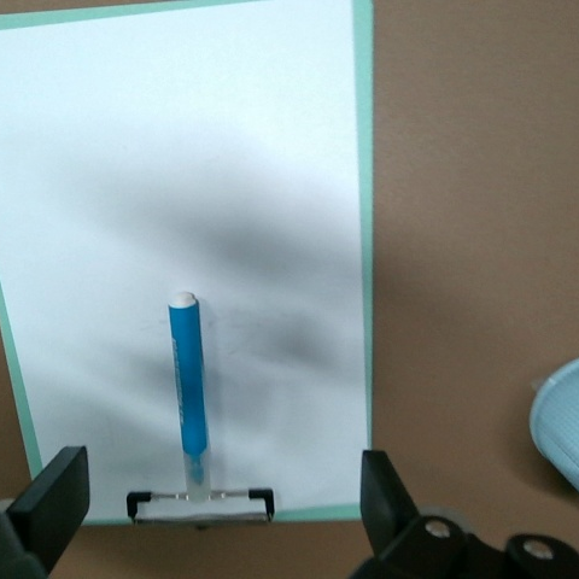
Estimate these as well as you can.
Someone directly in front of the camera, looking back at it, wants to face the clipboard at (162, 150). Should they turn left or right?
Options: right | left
right
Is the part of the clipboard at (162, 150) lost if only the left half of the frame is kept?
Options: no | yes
no
